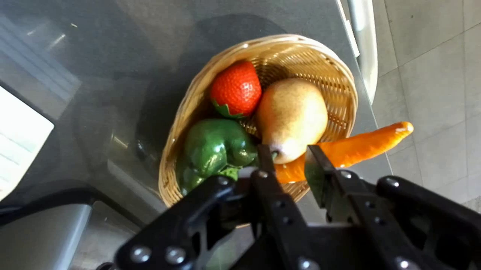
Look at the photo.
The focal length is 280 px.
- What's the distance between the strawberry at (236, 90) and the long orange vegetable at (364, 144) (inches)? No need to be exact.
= 4
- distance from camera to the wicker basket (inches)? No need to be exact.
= 9
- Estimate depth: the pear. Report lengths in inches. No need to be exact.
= 8
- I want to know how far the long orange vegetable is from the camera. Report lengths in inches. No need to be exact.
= 8
